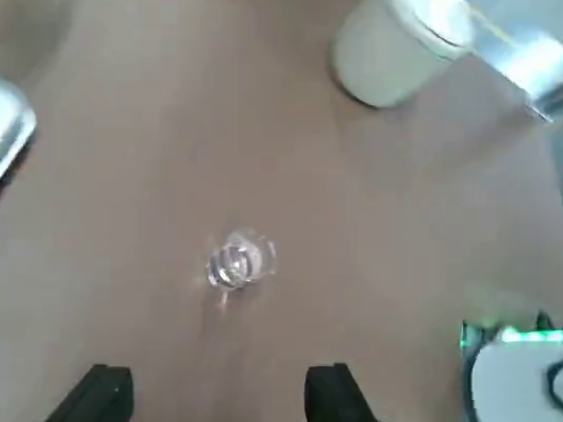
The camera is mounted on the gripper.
Operator: gripper aperture needed for the measuring cup located at column 239, row 261? Reply in plain English.
Robot: In reality, the measuring cup located at column 239, row 261 is 5.3 centimetres wide.
Operator: What's the range from the camera to the measuring cup located at column 239, row 261? Reply in plain English.
Robot: In camera coordinates, the measuring cup located at column 239, row 261 has a depth of 42.2 centimetres.
